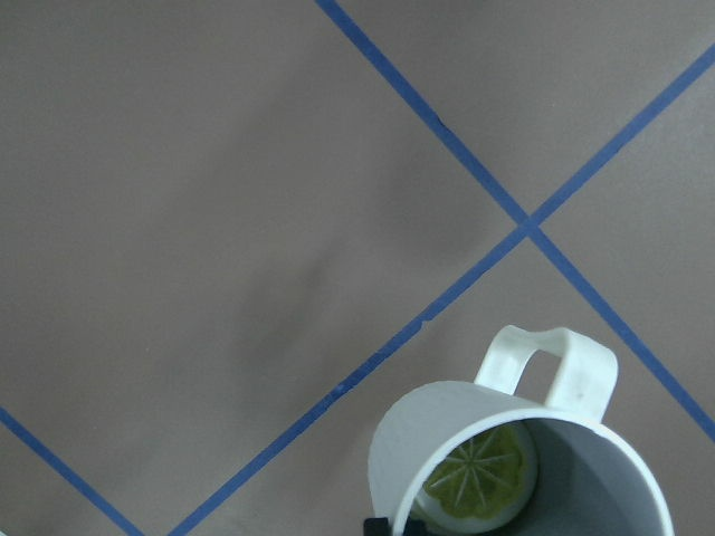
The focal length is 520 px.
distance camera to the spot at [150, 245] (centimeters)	37.7
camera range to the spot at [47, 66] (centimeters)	35.7
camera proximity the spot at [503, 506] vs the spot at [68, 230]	spot at [503, 506]
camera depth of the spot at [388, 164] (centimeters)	36.4
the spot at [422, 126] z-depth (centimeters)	36.0
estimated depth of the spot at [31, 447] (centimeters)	40.6
